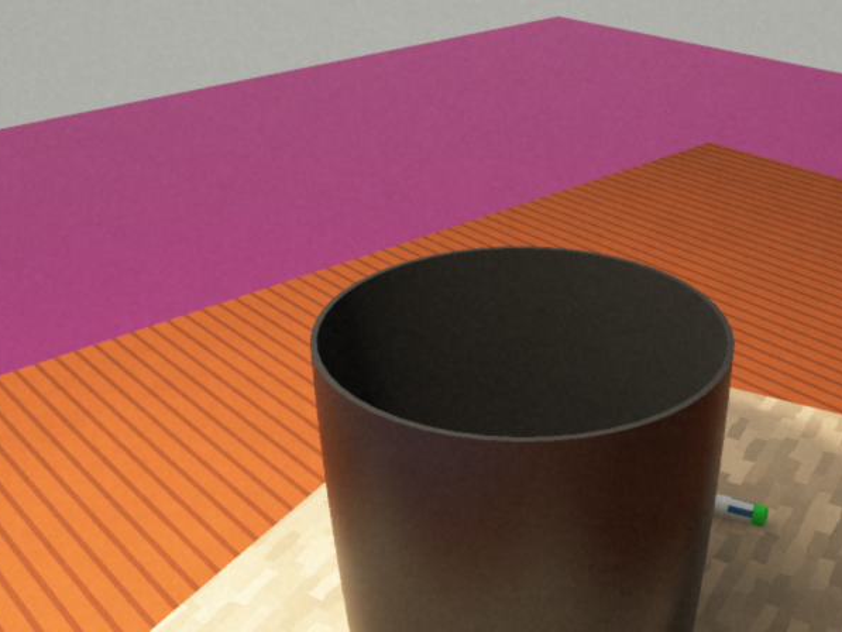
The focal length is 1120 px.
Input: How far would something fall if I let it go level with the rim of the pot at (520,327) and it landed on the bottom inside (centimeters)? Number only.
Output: 18.1
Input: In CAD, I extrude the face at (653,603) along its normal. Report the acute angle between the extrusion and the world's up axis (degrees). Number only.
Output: 87
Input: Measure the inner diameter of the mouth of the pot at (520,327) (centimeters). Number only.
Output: 22.0
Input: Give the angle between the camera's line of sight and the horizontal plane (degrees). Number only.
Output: 26
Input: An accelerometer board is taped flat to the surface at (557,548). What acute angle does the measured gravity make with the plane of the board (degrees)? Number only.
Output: 2
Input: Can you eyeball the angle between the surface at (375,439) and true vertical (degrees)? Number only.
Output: 1
